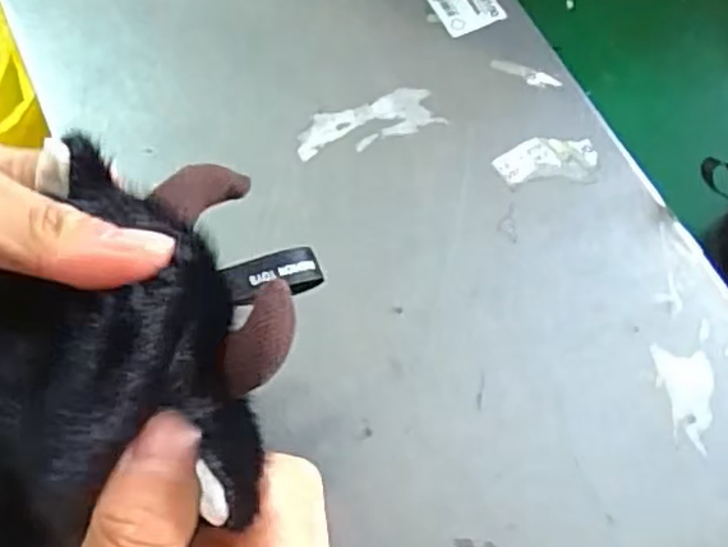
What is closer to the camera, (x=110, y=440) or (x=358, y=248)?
(x=110, y=440)

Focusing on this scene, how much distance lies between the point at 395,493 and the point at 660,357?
0.12 m

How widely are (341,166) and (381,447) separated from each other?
0.13 metres

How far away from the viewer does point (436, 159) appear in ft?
1.20

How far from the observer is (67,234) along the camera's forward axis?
0.626 feet

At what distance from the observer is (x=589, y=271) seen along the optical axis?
0.35m

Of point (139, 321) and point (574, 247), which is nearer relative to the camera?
point (139, 321)

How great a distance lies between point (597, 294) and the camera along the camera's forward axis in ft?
1.14

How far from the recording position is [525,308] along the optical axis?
1.129 feet

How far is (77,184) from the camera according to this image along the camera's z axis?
8.01 inches

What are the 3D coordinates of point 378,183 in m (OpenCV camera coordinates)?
(0.006, -0.042, 0.364)

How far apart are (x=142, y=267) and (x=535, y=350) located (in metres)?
0.20

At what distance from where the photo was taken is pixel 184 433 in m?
0.19

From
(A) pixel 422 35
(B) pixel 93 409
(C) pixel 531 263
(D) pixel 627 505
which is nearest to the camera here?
(B) pixel 93 409

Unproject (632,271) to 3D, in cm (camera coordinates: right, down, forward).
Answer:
(11.7, -0.1, 34.8)

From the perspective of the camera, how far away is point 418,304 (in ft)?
1.13

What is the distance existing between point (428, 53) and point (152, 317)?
0.830 ft

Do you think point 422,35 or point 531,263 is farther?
point 422,35

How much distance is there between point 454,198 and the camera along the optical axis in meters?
0.36

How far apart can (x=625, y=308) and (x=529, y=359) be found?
4.8 centimetres

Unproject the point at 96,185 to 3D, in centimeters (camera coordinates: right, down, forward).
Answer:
(-7.1, -2.3, 20.5)

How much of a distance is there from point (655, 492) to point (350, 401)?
0.12 m

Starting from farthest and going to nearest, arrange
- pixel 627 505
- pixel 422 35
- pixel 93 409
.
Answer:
pixel 422 35 → pixel 627 505 → pixel 93 409
